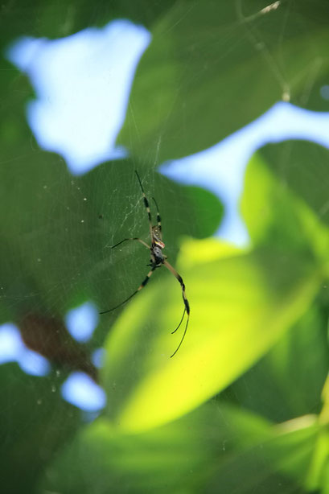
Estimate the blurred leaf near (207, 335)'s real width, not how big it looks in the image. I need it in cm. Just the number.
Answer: 7.5
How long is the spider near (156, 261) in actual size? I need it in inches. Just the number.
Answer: 4.5
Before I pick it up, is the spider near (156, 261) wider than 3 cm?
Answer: Yep
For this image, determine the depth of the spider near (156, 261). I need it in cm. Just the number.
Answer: 47.0
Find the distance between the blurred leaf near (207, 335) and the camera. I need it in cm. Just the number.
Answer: 48.1
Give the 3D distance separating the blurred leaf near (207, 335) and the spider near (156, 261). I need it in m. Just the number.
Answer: 0.057
